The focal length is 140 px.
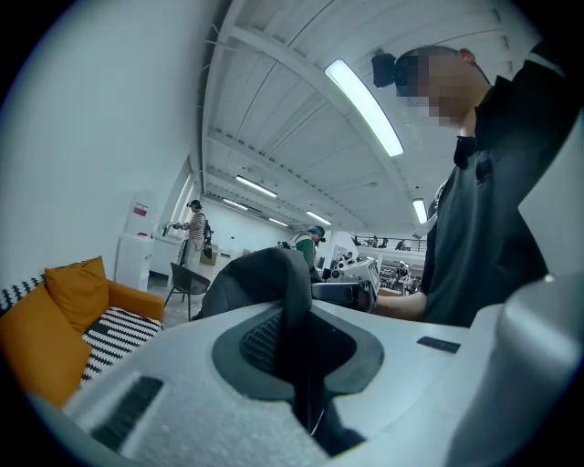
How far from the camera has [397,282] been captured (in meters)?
4.19

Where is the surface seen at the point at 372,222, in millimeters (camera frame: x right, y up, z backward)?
(2869, 341, -4466)

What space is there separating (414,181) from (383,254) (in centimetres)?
331.1

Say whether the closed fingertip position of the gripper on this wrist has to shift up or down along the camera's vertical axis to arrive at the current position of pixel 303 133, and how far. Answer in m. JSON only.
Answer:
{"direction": "up", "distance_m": 1.549}

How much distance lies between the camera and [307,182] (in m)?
3.27

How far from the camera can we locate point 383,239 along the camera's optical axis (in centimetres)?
434.6

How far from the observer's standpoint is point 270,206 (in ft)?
15.77

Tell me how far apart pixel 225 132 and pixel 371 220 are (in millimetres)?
4763

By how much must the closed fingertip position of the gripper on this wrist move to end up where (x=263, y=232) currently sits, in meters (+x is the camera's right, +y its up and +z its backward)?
(-1.064, 0.038, -4.946)

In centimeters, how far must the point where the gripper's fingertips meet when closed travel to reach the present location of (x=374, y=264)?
24.8

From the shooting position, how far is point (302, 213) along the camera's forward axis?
4.77m

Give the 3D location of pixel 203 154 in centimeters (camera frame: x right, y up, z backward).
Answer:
(-201.7, 178.0, -261.7)

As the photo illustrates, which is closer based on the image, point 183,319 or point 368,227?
point 183,319

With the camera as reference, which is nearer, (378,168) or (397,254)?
(378,168)

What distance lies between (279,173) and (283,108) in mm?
1432

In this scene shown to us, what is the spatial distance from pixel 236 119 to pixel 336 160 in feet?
5.92

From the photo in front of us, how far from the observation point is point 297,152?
7.580 ft

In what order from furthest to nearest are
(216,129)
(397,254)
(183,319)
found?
1. (397,254)
2. (216,129)
3. (183,319)

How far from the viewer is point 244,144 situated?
2355 mm

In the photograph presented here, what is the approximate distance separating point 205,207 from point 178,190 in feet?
4.59

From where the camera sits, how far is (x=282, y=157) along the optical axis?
2.55 metres

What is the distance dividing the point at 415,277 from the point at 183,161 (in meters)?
8.31

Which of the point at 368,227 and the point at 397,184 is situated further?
the point at 368,227

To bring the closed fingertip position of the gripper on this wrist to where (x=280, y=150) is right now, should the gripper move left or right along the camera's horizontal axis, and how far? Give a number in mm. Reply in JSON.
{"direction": "left", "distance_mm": 213}

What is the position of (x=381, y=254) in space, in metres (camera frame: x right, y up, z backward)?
(3.300, -0.853, -4.490)

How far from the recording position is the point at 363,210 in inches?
150.11

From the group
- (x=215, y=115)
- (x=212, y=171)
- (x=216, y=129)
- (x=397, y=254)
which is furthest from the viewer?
(x=397, y=254)
